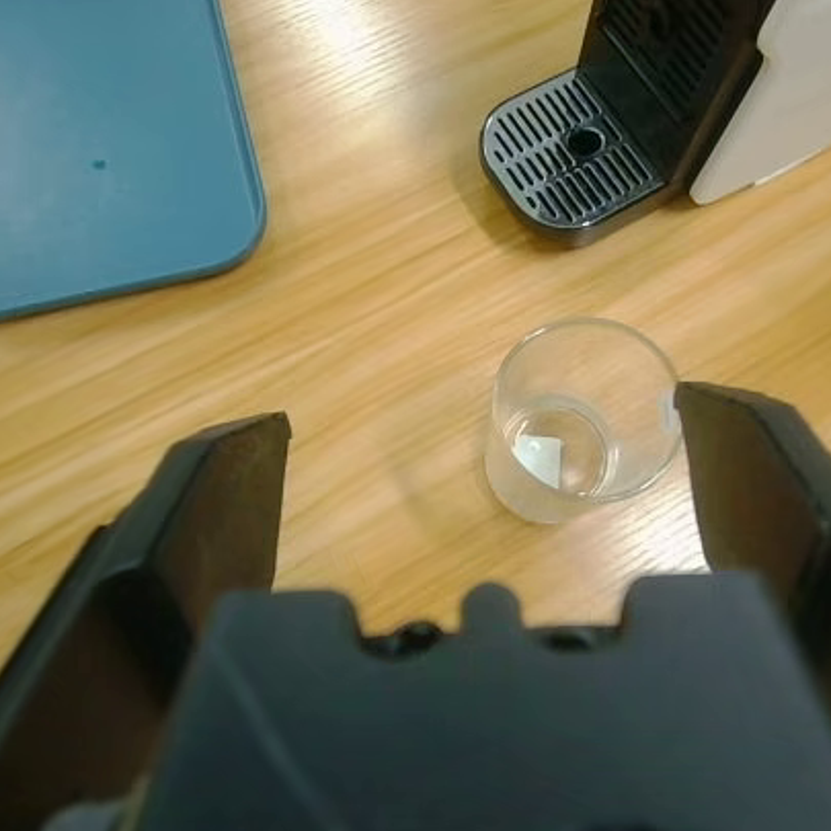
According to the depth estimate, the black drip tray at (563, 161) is 0.316 metres from the camera.
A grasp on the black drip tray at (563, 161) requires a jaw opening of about 0.071 metres.
